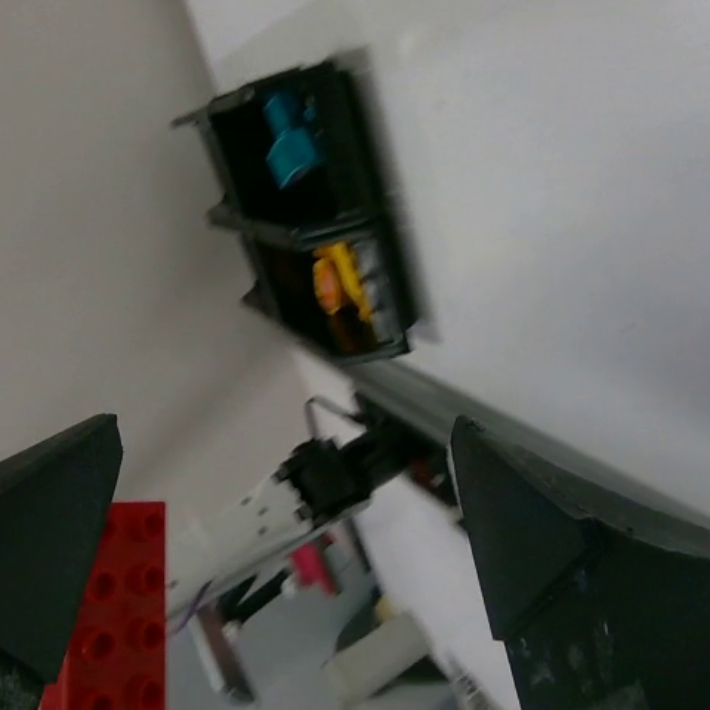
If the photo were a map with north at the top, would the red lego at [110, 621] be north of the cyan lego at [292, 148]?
No.
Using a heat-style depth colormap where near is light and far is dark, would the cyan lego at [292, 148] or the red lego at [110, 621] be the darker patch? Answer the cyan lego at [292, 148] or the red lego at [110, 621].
The cyan lego.
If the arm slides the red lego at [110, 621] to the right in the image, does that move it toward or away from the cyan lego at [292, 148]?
Toward.
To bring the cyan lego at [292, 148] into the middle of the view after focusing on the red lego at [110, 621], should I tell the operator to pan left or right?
Right.
